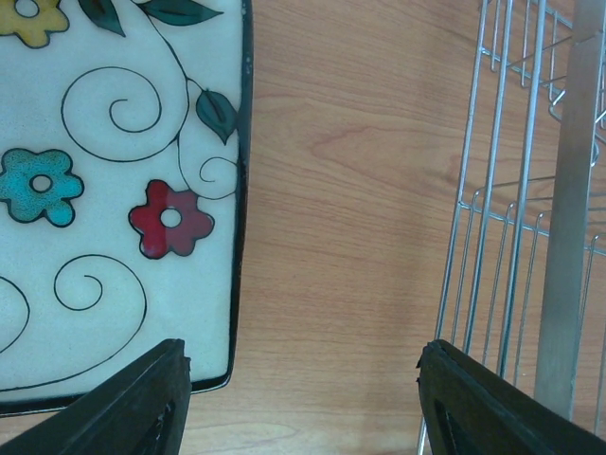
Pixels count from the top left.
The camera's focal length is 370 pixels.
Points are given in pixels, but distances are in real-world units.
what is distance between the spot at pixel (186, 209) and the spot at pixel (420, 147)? ~0.165 meters
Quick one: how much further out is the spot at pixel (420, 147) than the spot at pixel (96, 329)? ~0.091 meters
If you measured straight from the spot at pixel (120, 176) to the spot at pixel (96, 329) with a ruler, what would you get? ~0.071 meters
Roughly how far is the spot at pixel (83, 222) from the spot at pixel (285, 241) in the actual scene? ~0.103 meters
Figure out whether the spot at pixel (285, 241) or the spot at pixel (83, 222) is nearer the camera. The spot at pixel (83, 222)
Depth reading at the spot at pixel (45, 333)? ~0.159 meters
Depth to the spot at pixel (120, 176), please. ~0.176 meters
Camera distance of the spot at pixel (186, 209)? ~0.183 meters
